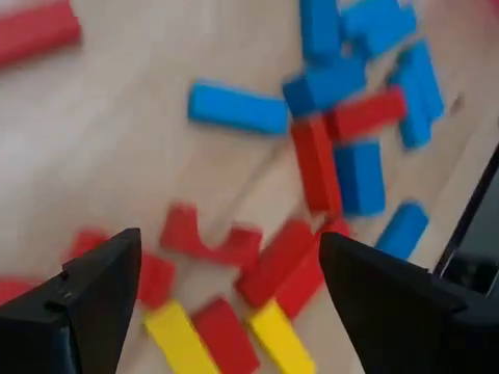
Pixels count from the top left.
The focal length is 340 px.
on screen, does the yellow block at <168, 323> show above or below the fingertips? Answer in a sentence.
The yellow block at <168, 323> appears below the fingertips in the shot.

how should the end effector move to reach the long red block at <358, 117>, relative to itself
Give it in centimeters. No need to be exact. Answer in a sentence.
Using the gripper's own axes, the move from the fingertips to the long red block at <358, 117> is 12 cm to the right, 2 cm up and 19 cm forward.

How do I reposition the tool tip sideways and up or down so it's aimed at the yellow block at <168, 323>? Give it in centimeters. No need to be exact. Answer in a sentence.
Along its own axes, the gripper should go toward the yellow block at <168, 323> by 3 cm to the left and 10 cm down.

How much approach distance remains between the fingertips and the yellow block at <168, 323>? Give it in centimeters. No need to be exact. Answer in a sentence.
In the pointing direction, the distance still to close between the jaws and the yellow block at <168, 323> is 8 cm.

